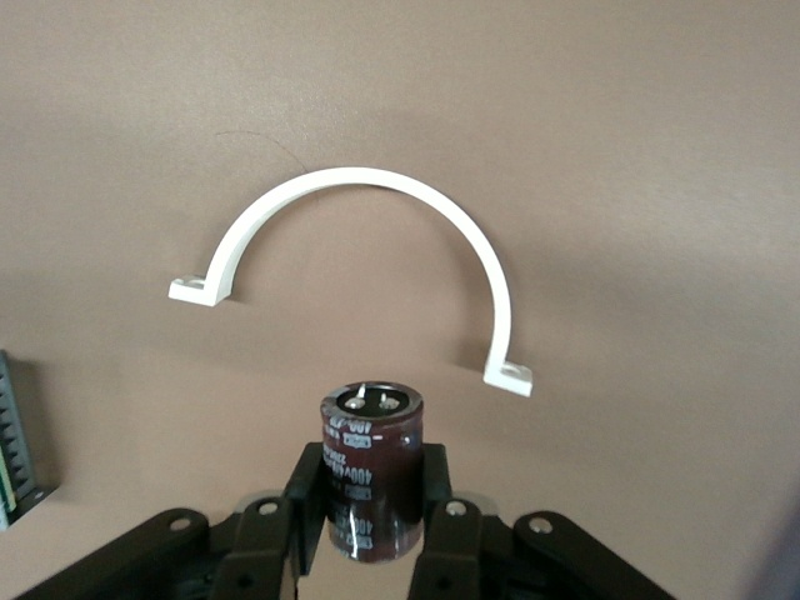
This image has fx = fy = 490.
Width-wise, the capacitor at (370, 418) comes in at 2.7 cm.
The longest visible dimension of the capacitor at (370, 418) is 5.2 cm.
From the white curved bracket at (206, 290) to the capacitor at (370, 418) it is 15.5 cm.
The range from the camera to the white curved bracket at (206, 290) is 25.0 cm.
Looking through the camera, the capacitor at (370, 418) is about 13.2 cm away.
